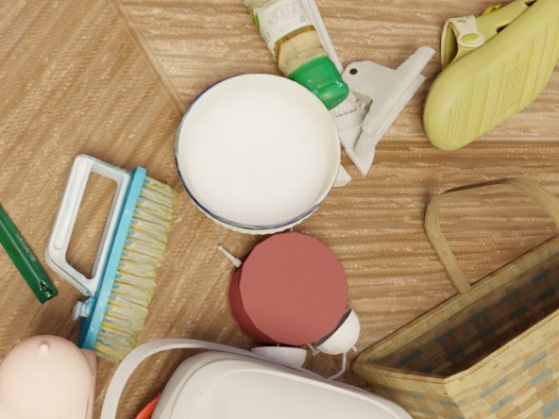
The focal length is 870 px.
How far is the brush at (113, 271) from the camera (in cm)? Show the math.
Edge pixels: (138, 166), (88, 350)
Real size parallel to the image plane ≈ 13.2 cm
Apparent size = √((138 − 88)² + (350 − 166)²) = 191 px
Depth = focal length × real size / apparent size = 870 × 13.2 / 191 = 60.1 cm
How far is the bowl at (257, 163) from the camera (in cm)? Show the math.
Edge pixels: (174, 154), (340, 154)
Real size parallel to the image plane ≈ 12.2 cm
Apparent size = 340 − 174 = 166 px
Depth = focal length × real size / apparent size = 870 × 12.2 / 166 = 63.9 cm
